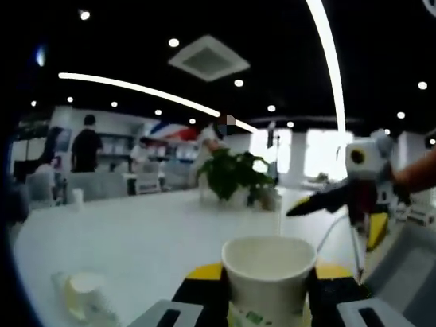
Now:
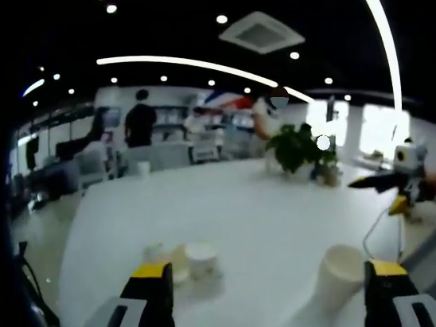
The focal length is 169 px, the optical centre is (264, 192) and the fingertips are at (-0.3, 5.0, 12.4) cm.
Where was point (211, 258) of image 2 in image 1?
[90, 292]
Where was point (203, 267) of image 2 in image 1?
[88, 305]
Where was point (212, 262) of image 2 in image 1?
[92, 298]
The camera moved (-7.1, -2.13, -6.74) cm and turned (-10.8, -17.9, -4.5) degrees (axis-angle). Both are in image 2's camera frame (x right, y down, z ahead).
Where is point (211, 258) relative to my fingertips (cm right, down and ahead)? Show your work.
Match in image 1: (90, 292)
Lens distortion: too large to triangulate
Estimated depth: about 21.1 cm
Right of the camera: about -7.3 cm
Down from the camera: about 8.9 cm
From the fingertips = (right, down, depth) - fingertips = (-7.3, 8.9, 21.1) - (-0.3, 5.0, 12.4) = (-7.0, 3.9, 8.7) cm
Between the fingers? no
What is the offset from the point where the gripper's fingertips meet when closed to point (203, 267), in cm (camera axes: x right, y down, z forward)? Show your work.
Match in image 1: (88, 305)
Lens distortion: too large to triangulate
Estimated depth: about 20.6 cm
Right of the camera: about -8.4 cm
Down from the camera: about 10.3 cm
From the fingertips = (right, down, depth) - fingertips = (-8.4, 10.3, 20.6) - (-0.3, 5.0, 12.4) = (-8.1, 5.3, 8.2) cm
Between the fingers? no
